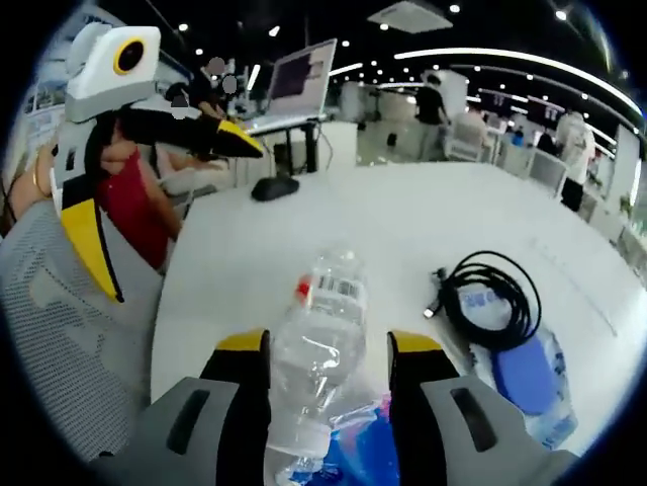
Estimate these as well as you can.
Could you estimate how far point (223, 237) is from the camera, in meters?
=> Somewhere near 0.297 m.
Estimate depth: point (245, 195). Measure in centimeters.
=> Point (245, 195) sits about 42.3 cm away.
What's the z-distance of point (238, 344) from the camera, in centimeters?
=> Roughly 8.2 cm from the viewpoint.
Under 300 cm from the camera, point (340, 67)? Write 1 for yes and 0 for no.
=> 0
